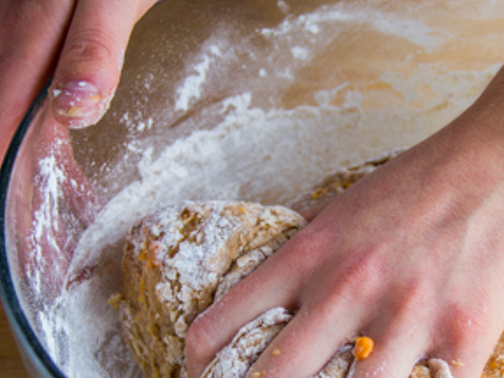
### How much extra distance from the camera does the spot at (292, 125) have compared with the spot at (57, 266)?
Approximately 120mm.

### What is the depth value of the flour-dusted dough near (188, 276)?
Approximately 417mm.

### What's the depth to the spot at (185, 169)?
Approximately 519mm.

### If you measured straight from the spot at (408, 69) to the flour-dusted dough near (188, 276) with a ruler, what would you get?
Approximately 206mm.

